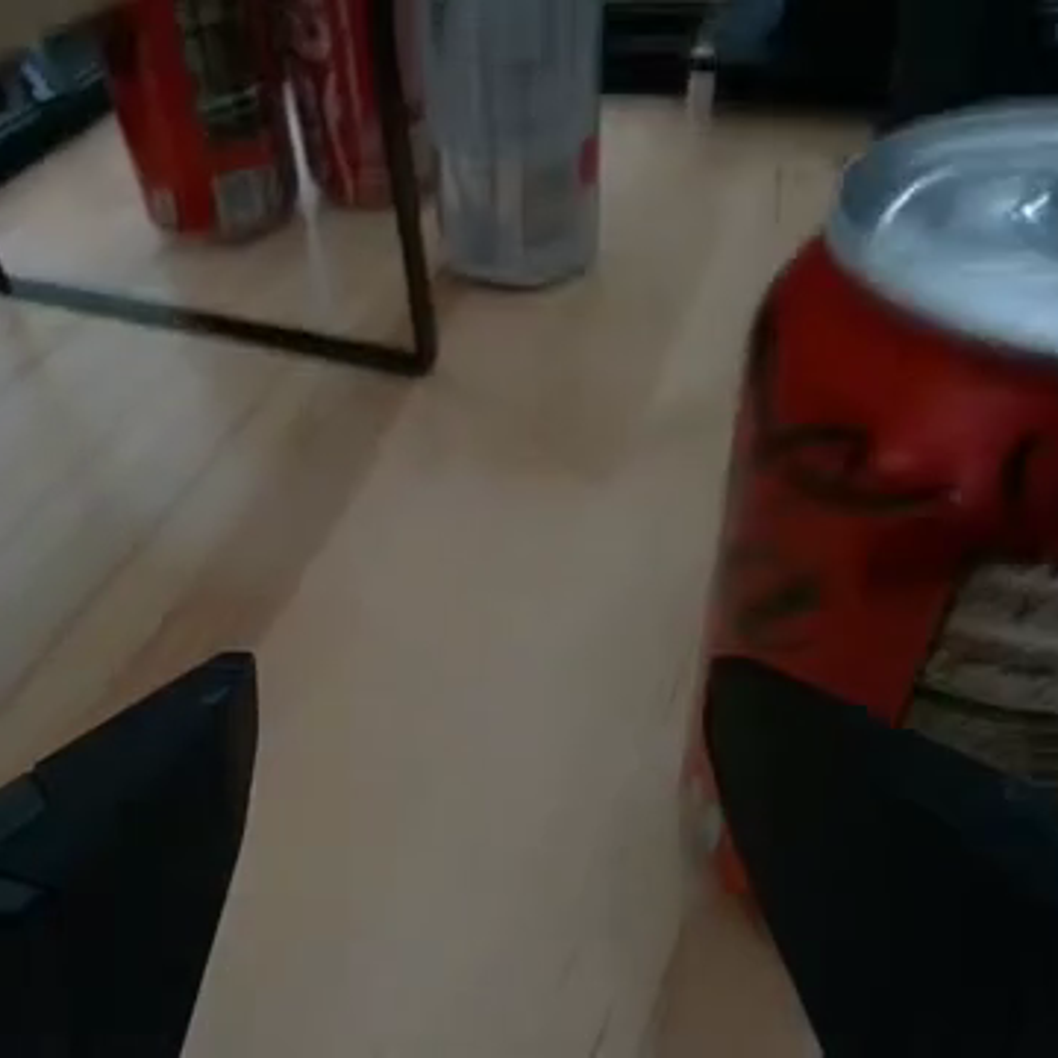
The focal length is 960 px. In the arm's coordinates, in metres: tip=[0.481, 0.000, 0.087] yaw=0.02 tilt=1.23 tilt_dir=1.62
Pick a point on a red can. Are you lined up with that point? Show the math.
Red can: pixel (348, 151)
Spot straight below the gripper: (509, 1019)
Offset right in the picture ≈ -0.036 m
Offset up in the picture ≈ 0.313 m
Picture right, in the arm's axes = (cos(yaw), sin(yaw)) = (cos(0.02), sin(0.02)) = (1.000, 0.020)
Picture up, in the arm's axes = (-sin(yaw), cos(yaw)) = (-0.020, 1.000)
Move = offset right * picture right + offset up * picture up = -0.036 * (1.000, 0.020) + 0.313 * (-0.020, 1.000) = (-0.042, 0.312) m
Goal = tip + move = (0.481, 0.000) + (-0.042, 0.312) = (0.439, 0.312) m
Distance to move = sqrt((-0.042)^2 + 0.312^2) = 0.315 m
Lined up (within 0.02 m)? 0.315 >= 0.02, so no
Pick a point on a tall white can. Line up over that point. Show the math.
Tall white can: pixel (509, 48)
Spot straight below the gripper: (509, 1019)
Offset right in the picture ≈ 0.023 m
Offset up in the picture ≈ 0.233 m
Picture right, in the arm's axes = (cos(yaw), sin(yaw)) = (cos(0.02), sin(0.02)) = (1.000, 0.020)
Picture up, in the arm's axes = (-sin(yaw), cos(yaw)) = (-0.020, 1.000)
Move = offset right * picture right + offset up * picture up = 0.023 * (1.000, 0.020) + 0.233 * (-0.020, 1.000) = (0.018, 0.233) m
Goal = tip + move = (0.481, 0.000) + (0.018, 0.233) = (0.499, 0.233) m
Distance to move = sqrt(0.018^2 + 0.233^2) = 0.234 m
Lined up before the move (within 0.02 m)? 0.234 >= 0.02, so no
